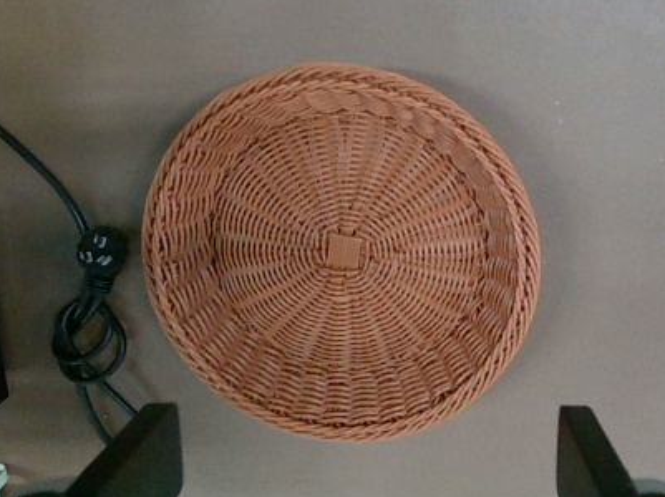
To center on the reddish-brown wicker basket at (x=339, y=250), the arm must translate left.
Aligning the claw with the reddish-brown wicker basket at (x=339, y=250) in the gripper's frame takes 2.0 inches to the left and 1.6 inches down.
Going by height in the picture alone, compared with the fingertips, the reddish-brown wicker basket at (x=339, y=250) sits higher.
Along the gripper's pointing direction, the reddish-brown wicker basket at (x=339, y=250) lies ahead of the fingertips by 13.6 inches.
